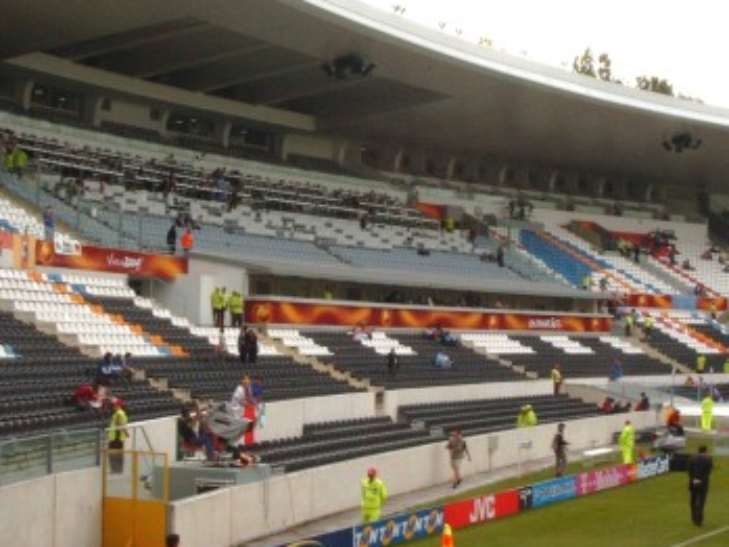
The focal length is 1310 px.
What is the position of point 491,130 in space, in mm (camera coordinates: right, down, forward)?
(5499, -6176, 56350)

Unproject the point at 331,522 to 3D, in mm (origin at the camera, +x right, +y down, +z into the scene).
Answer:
(-609, 4544, 24100)

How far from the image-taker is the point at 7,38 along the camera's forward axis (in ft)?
128

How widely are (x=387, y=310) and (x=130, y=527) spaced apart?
24.1 metres

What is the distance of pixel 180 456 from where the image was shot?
928 inches

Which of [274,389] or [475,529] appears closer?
[475,529]

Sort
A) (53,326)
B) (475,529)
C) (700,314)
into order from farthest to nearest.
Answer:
(700,314)
(53,326)
(475,529)

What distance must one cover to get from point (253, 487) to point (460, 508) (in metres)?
3.70

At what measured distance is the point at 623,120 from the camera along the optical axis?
5524 cm

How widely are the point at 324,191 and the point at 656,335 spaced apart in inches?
618

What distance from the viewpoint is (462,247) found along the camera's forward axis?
175 feet

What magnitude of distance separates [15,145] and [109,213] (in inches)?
166

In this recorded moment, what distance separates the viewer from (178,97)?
156ft

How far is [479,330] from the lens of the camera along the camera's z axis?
4703 centimetres

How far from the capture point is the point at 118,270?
3431cm

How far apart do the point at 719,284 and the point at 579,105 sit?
58.2ft

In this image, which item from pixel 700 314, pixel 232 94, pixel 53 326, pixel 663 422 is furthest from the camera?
pixel 700 314

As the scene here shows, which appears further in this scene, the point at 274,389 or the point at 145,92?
the point at 145,92

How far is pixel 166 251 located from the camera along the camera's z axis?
118ft

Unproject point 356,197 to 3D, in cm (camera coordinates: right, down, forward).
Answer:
(-33, -298, 5111)

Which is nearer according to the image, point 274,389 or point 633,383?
point 274,389

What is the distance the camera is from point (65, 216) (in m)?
35.0

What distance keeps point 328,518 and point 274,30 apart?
782 inches
